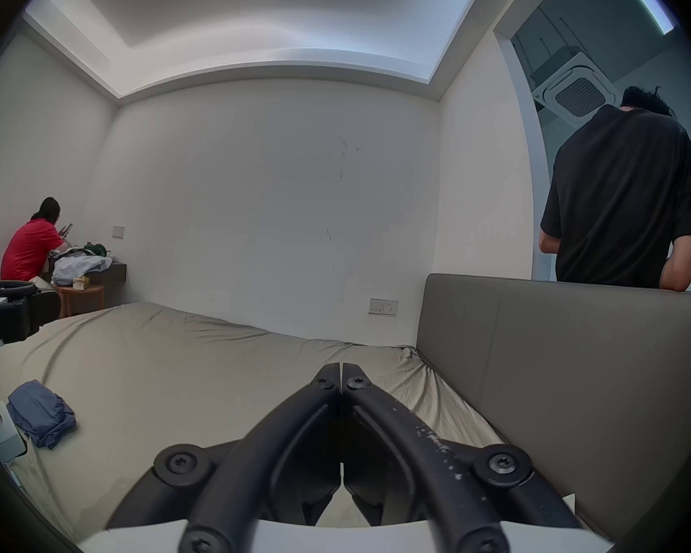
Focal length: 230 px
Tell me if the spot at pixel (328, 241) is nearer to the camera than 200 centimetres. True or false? true
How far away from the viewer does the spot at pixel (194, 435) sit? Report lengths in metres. Depth: 0.418 metres.
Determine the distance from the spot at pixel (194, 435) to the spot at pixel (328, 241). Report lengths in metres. approx 1.194 metres
